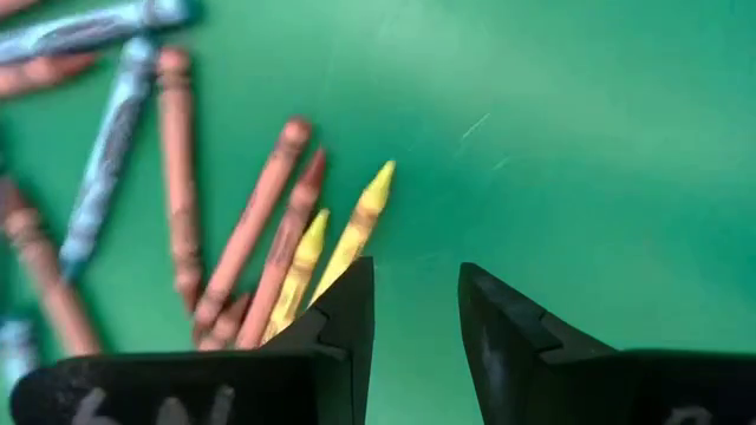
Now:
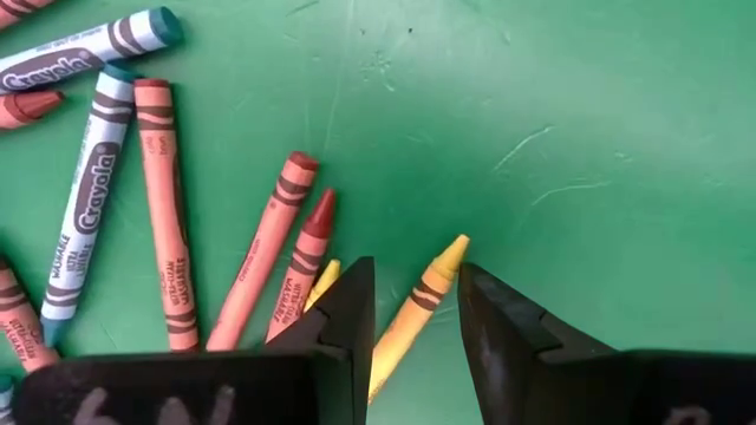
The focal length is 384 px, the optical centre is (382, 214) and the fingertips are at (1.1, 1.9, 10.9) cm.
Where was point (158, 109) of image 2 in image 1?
[178, 74]
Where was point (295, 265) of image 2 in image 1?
[290, 213]
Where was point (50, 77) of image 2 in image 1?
[85, 41]
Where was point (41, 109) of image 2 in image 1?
[76, 68]
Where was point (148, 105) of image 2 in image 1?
[169, 70]
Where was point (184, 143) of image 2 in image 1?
[198, 107]
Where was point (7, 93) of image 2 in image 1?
[47, 53]
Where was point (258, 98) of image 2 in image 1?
[263, 69]
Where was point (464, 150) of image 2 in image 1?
[437, 121]
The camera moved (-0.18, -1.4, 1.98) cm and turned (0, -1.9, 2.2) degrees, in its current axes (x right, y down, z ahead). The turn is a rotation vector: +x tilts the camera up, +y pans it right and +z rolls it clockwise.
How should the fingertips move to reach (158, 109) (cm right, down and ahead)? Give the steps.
Match in image 1: (178, 74)
Lens distortion: small
Without the rotation = (178, 74) rotated by (0, 1.9, -2.2) degrees = (189, 84)
Shift in x = 189 - 158 = 31 px
Pixels from centre = 189 - 382 = -193 px
Depth = (focal length * move right - pixels from centre * move ahead) / shift = (384 * (-0.18) - (-193) * 1.98) / 31 = (-69.12 - (-382.14)) / 31 = 313.02 / 31 = 10.1 cm
Right of the camera = (x - centre x) * depth / focal length = (158 - 382) * 10.1 / 384 = -5.9 cm
Down from the camera = (y - centre y) * depth / focal length = (109 - 214) * 10.1 / 384 = -2.8 cm
From the fingertips = (right, down, depth) - fingertips = (-5.9, -2.8, 10.1) - (1.1, 1.9, 10.9) = (-7.0, -4.7, -0.8) cm
Would closing now pinch that exact spot? no
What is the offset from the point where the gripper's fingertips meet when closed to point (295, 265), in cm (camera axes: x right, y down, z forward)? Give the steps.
Match in image 1: (290, 213)
Lens distortion: small
Without the rotation = (290, 213) rotated by (0, 1.9, -2.2) degrees = (303, 216)
Shift in y = 216 - 265 = -49 px
Pixels from centre = 216 - 214 = 2 px
Depth = (focal length * move down - pixels from centre * move ahead) / shift = (384 * (-1.4) - 2 * 1.98) / (-49) = (-537.6 - 3.96) / (-49) = -541.56 / (-49) = 11.1 cm
Right of the camera = (x - centre x) * depth / focal length = (295 - 382) * 11.1 / 384 = -2.5 cm
Down from the camera = (y - centre y) * depth / focal length = (265 - 214) * 11.1 / 384 = 1.5 cm
From the fingertips = (right, down, depth) - fingertips = (-2.5, 1.5, 11.1) - (1.1, 1.9, 10.9) = (-3.6, -0.4, 0.2) cm
Would closing now pinch that exact spot? maybe
